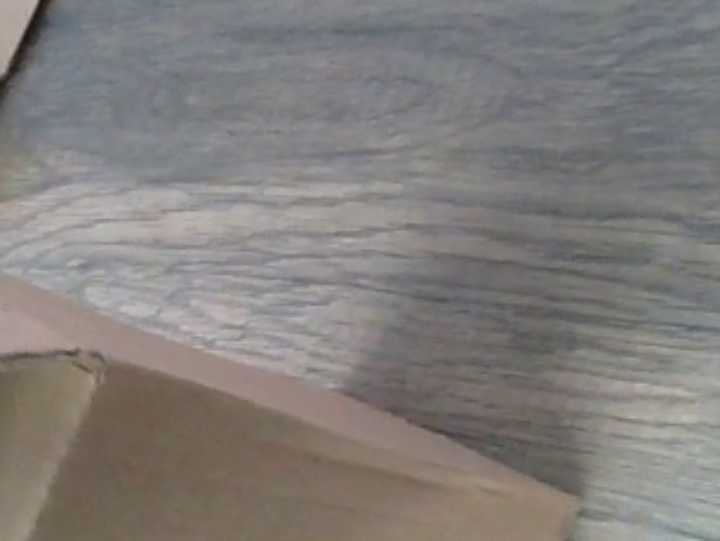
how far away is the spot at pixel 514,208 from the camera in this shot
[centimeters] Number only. 30
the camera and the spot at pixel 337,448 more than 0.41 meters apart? No.
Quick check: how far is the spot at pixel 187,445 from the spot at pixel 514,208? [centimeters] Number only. 19
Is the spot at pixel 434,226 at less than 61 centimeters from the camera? Yes.
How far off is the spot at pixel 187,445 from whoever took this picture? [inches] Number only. 5
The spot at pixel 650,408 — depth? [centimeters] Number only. 26
